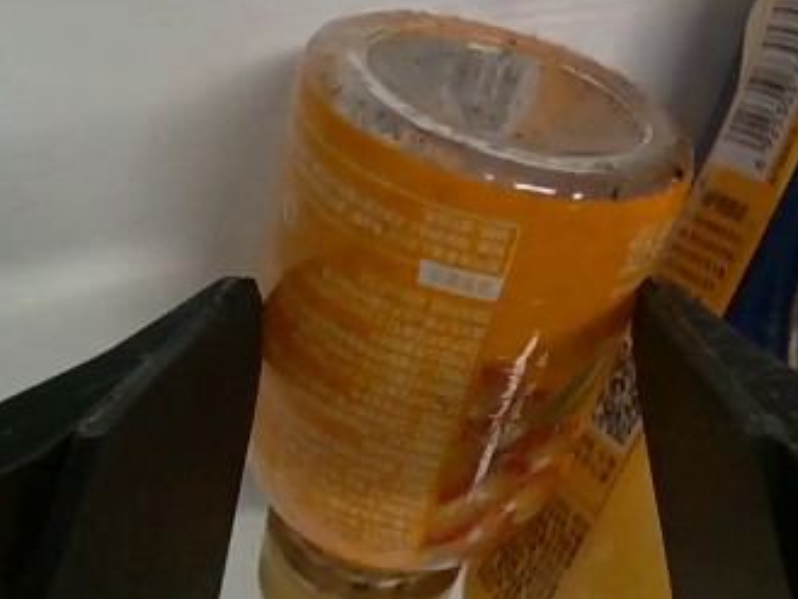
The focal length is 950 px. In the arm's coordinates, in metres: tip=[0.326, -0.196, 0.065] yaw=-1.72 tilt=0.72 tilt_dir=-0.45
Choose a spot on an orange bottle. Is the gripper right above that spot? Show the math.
Orange bottle: at (432, 209)
Spot straight below the gripper: (447, 298)
Offset right in the picture ≈ -0.006 m
Offset up in the picture ≈ 0.018 m
Picture right, in the arm's axes = (cos(yaw), sin(yaw)) = (cos(-1.72), sin(-1.72)) = (-0.149, -0.989)
Picture up, in the arm's axes = (-sin(yaw), cos(yaw)) = (0.989, -0.149)
Move = offset right · picture right + offset up · picture up = -0.006 · (-0.149, -0.989) + 0.018 · (0.989, -0.149) = (0.019, 0.003) m
New position = tip + move = (0.326, -0.196) + (0.019, 0.003) = (0.345, -0.193) m
Length of the move = √(0.019² + 0.003²) = 0.019 m
Lined up (within 0.02 m)? 0.019 < 0.02, so yes
